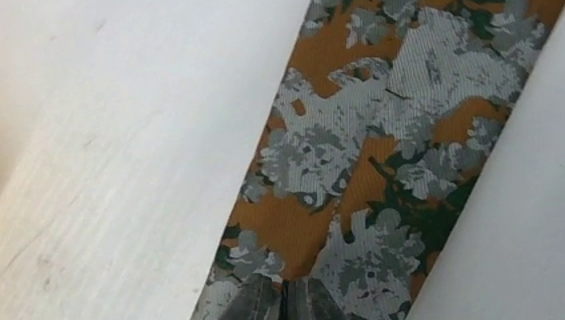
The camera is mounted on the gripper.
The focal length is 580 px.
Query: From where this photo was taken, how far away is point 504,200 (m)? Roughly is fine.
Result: 0.18 meters.
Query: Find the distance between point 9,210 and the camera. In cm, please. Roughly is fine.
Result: 23 centimeters.
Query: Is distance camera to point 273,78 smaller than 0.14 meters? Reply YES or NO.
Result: NO.
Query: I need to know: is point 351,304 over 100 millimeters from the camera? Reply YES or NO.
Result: YES.
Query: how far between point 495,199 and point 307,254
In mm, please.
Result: 62 millimeters.
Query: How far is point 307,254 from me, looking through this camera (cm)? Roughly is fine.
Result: 18 centimeters.
